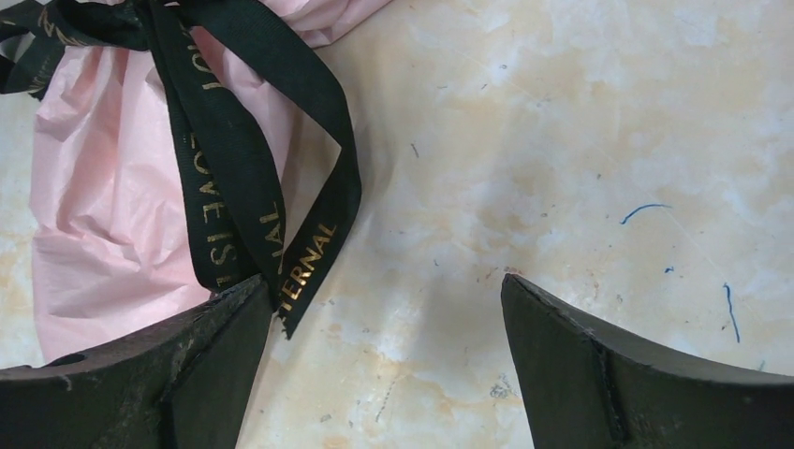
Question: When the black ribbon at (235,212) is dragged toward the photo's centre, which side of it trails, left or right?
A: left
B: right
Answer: A

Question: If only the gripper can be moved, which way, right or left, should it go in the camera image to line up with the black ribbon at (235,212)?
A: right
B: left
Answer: B

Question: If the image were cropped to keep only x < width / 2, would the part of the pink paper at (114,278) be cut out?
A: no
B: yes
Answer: A

